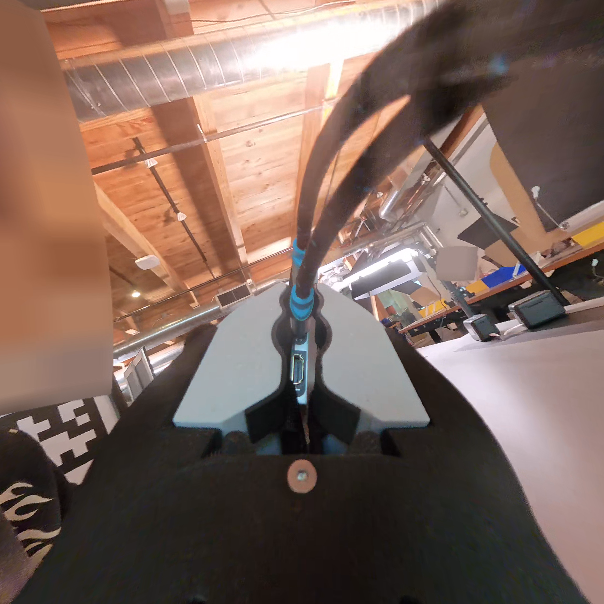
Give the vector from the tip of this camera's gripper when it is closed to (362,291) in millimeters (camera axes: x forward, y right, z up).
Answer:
(826, 231, 32)

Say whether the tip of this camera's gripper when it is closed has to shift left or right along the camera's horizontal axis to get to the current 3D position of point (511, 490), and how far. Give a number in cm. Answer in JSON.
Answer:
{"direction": "right", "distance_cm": 4.3}

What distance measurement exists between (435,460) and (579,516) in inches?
8.02

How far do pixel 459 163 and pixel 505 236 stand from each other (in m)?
4.481

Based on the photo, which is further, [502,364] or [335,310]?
[502,364]

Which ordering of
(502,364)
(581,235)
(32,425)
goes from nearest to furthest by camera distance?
(502,364) → (32,425) → (581,235)

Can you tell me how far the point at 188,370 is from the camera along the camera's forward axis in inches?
3.04

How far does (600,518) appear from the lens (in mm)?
153

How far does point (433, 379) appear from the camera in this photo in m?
0.076

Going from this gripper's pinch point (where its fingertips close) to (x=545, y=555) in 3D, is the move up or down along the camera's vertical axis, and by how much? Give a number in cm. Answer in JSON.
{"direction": "down", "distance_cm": 5.2}

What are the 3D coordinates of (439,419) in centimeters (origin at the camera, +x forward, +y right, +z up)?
(6.5, 3.5, -3.0)

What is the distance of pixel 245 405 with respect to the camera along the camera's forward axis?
68 mm

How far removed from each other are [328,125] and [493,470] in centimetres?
9.3

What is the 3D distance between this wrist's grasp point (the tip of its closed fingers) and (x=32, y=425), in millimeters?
664

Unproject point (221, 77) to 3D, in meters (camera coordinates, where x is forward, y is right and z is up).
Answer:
(1.557, -0.492, 1.381)

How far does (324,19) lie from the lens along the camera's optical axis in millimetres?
1622

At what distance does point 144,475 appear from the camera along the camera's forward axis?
0.174ft

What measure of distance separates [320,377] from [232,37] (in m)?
2.161

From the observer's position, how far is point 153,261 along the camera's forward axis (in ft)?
10.969

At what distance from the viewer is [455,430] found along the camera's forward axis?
0.205 feet

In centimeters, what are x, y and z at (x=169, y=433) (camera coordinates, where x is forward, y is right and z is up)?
(6.1, -3.2, -3.2)

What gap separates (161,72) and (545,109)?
5.991 feet

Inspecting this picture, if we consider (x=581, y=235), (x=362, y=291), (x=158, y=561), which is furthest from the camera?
(x=581, y=235)

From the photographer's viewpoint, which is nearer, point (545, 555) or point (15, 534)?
point (545, 555)

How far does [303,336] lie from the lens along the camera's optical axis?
133mm

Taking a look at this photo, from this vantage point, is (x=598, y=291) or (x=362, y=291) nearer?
(x=362, y=291)

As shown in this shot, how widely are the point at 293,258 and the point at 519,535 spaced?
0.343 feet
